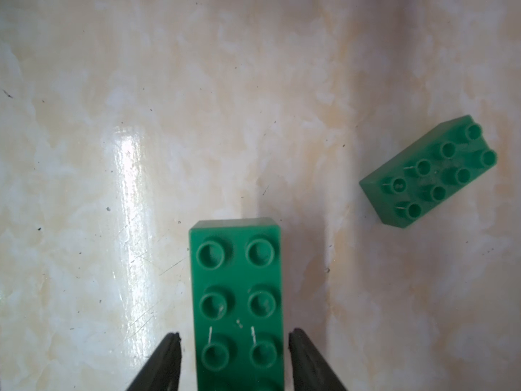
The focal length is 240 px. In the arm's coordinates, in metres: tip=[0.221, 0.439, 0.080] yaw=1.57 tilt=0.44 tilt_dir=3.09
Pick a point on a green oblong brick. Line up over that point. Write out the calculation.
Green oblong brick: pixel (238, 295)
Spot straight below the gripper: (237, 348)
Error right in the picture ≈ -0.001 m
Error up in the picture ≈ 0.022 m
Picture right, in the arm's axes = (cos(yaw), sin(yaw)) = (cos(1.57), sin(1.57)) = (0.001, 1.000)
Picture up, in the arm's axes = (-sin(yaw), cos(yaw)) = (-1.000, 0.001)
Move = error right * picture right + error up * picture up = -0.001 * (0.001, 1.000) + 0.022 * (-1.000, 0.001) = (-0.022, -0.001) m
Goal = tip + move = (0.221, 0.439) + (-0.022, -0.001) = (0.199, 0.438) m
Distance to move = sqrt((-0.022)^2 + (-0.001)^2) = 0.022 m
Lined up to begin with (within 0.02 m)? 0.022 >= 0.02, so no
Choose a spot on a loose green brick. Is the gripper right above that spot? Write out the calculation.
Loose green brick: pixel (429, 172)
Spot straight below the gripper: (237, 348)
Error right in the picture ≈ 0.107 m
Error up in the picture ≈ 0.070 m
Picture right, in the arm's axes = (cos(yaw), sin(yaw)) = (cos(1.57), sin(1.57)) = (0.001, 1.000)
Picture up, in the arm's axes = (-sin(yaw), cos(yaw)) = (-1.000, 0.001)
Move = error right * picture right + error up * picture up = 0.107 * (0.001, 1.000) + 0.070 * (-1.000, 0.001) = (-0.070, 0.107) m
Goal = tip + move = (0.221, 0.439) + (-0.070, 0.107) = (0.151, 0.546) m
Distance to move = sqrt((-0.070)^2 + 0.107^2) = 0.128 m
Lined up (within 0.02 m)? 0.128 >= 0.02, so no
